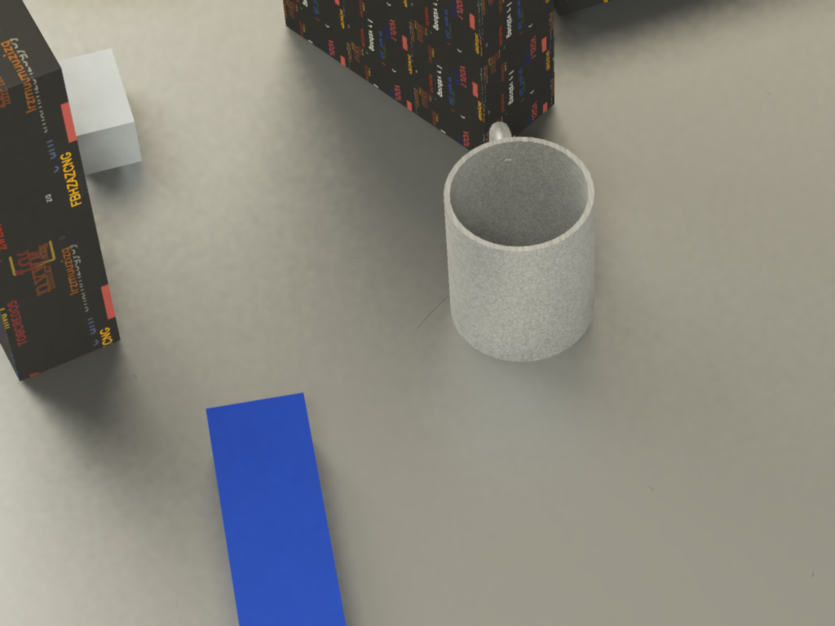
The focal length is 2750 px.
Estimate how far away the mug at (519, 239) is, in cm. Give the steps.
True span: about 11.9 cm
Edges: (519, 137), (519, 361)
Span in pixels = 361 - 137 = 224 px
Depth = focal length * true span / span in pixels = 2750 * 11.9 / 224 = 146.1 cm
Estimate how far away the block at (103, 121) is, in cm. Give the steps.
True span: about 6.7 cm
Edges: (87, 54), (114, 167)
Span in pixels = sqrt((114 - 87)^2 + (167 - 54)^2) = 116 px
Depth = focal length * true span / span in pixels = 2750 * 6.7 / 116 = 158.8 cm
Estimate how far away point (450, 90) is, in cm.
151.7
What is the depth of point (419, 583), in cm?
137.0
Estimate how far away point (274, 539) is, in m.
1.344
